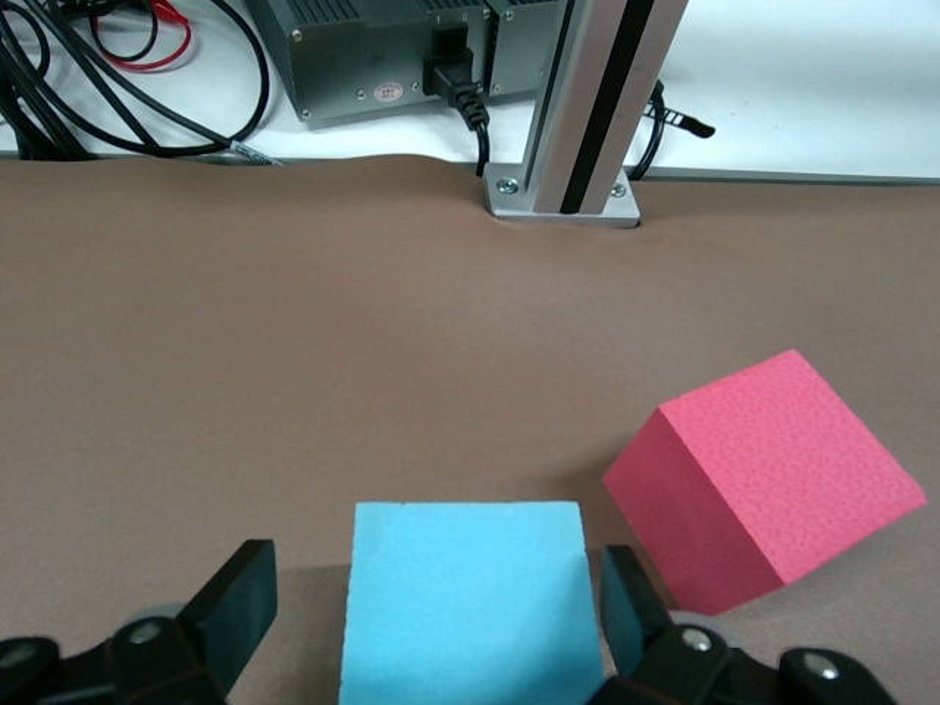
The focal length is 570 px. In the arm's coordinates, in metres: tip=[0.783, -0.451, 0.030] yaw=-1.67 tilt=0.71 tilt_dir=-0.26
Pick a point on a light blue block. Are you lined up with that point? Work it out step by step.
Light blue block: at (472, 602)
Going straight down, the gripper lands at: (438, 574)
Gap right in the image ≈ 0.007 m
Gap up in the image ≈ -0.013 m
Image right, in the arm's axes = (cos(yaw), sin(yaw)) = (cos(-1.67), sin(-1.67)) = (-0.099, -0.995)
Image up, in the arm's axes = (-sin(yaw), cos(yaw)) = (0.995, -0.099)
Move = gap right * image right + gap up * image up = 0.007 * (-0.099, -0.995) + (-0.013) * (0.995, -0.099) = (-0.014, -0.006) m
New position = tip + move = (0.783, -0.451) + (-0.014, -0.006) = (0.769, -0.457) m
Length of the move = sqrt((-0.014)^2 + (-0.006)^2) = 0.015 m
Lined up (within 0.02 m)? 0.015 < 0.02, so yes
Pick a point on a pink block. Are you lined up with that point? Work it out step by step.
Pink block: at (752, 478)
Going straight down, the gripper lands at: (438, 574)
Gap right in the image ≈ 0.090 m
Gap up in the image ≈ 0.021 m
Image right, in the arm's axes = (cos(yaw), sin(yaw)) = (cos(-1.67), sin(-1.67)) = (-0.099, -0.995)
Image up, in the arm's axes = (-sin(yaw), cos(yaw)) = (0.995, -0.099)
Move = gap right * image right + gap up * image up = 0.090 * (-0.099, -0.995) + 0.021 * (0.995, -0.099) = (0.012, -0.092) m
New position = tip + move = (0.783, -0.451) + (0.012, -0.092) = (0.795, -0.543) m
Length of the move = sqrt(0.012^2 + (-0.092)^2) = 0.093 m
Lined up (within 0.02 m)? 0.093 >= 0.02, so no
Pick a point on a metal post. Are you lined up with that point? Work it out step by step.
Metal post: at (569, 179)
Going straight down, the gripper lands at: (438, 574)
Gap right in the image ≈ 0.060 m
Gap up in the image ≈ 0.185 m
Image right, in the arm's axes = (cos(yaw), sin(yaw)) = (cos(-1.67), sin(-1.67)) = (-0.099, -0.995)
Image up, in the arm's axes = (-sin(yaw), cos(yaw)) = (0.995, -0.099)
Move = gap right * image right + gap up * image up = 0.060 * (-0.099, -0.995) + 0.185 * (0.995, -0.099) = (0.178, -0.078) m
New position = tip + move = (0.783, -0.451) + (0.178, -0.078) = (0.961, -0.529) m
Length of the move = sqrt(0.178^2 + (-0.078)^2) = 0.194 m
Lined up (within 0.02 m)? 0.194 >= 0.02, so no
